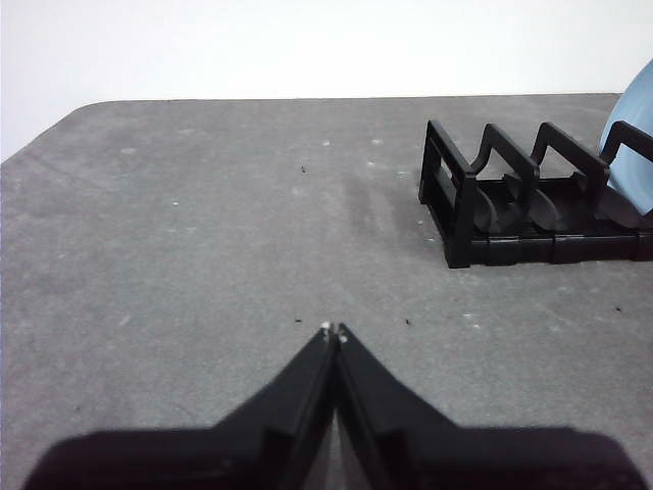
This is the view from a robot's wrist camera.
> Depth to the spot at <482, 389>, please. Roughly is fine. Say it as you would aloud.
twenty-six centimetres
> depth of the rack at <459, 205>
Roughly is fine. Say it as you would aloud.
thirty-four centimetres
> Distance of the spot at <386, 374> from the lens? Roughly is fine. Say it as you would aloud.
ten centimetres
